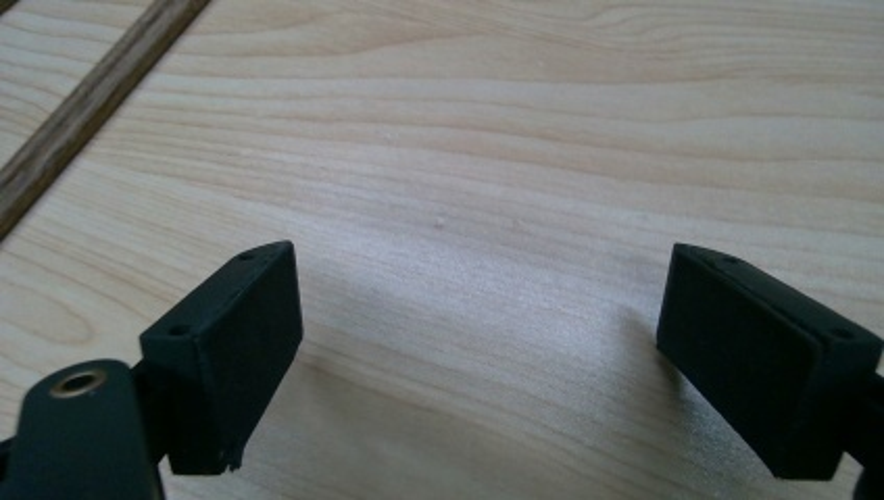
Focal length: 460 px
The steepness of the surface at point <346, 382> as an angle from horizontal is 0°.
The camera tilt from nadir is 28°.
